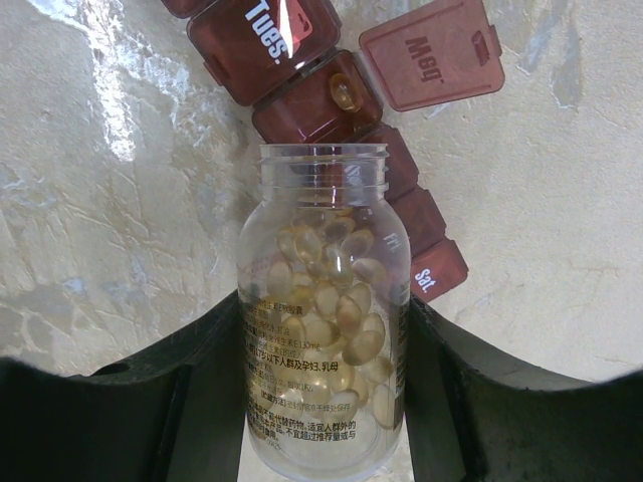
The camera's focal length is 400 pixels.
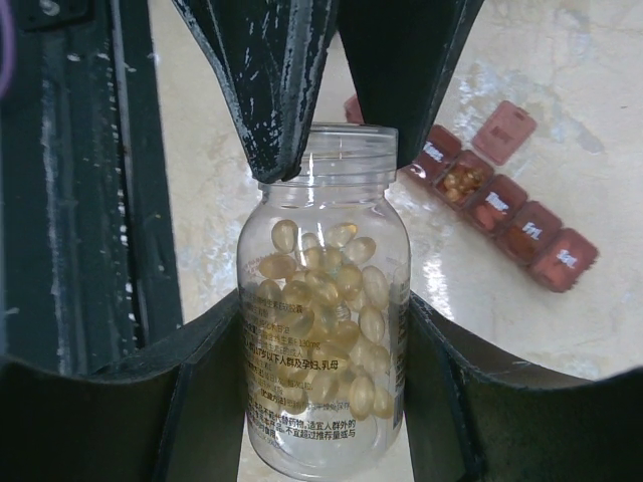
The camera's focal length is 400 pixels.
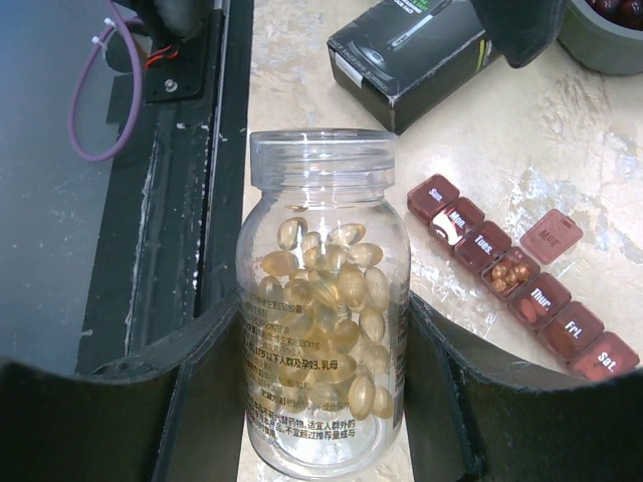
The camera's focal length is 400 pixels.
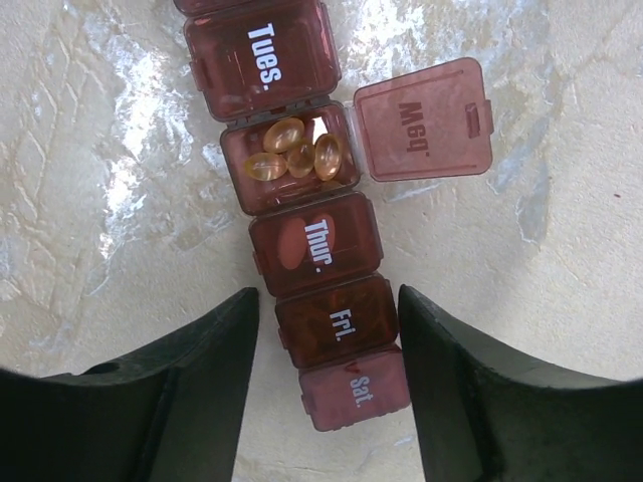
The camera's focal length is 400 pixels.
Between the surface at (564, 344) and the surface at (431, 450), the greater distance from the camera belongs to the surface at (564, 344).
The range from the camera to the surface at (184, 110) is 0.131 meters.
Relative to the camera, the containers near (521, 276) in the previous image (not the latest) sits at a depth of 0.299 meters.
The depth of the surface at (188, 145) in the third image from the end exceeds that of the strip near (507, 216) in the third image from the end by 0.066 meters.
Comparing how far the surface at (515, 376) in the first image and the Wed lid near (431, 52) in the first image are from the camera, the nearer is the surface at (515, 376) in the first image.
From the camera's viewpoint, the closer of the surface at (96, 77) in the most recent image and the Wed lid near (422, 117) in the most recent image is the Wed lid near (422, 117) in the most recent image.
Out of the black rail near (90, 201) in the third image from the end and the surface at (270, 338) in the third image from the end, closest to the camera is the surface at (270, 338) in the third image from the end.
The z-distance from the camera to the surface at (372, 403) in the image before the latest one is 0.105 meters.
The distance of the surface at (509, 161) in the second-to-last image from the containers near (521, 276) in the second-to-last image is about 0.113 meters.
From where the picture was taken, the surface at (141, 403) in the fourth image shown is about 0.055 meters away.
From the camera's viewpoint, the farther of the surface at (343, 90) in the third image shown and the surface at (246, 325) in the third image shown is the surface at (343, 90) in the third image shown.
